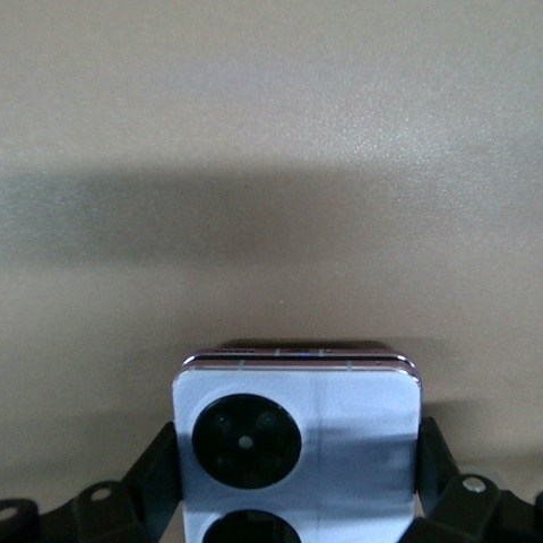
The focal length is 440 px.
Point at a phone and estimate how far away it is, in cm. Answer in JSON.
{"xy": [298, 438], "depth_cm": 12.4}
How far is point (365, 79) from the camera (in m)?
0.131
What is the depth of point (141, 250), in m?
0.137
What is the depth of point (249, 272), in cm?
14.0
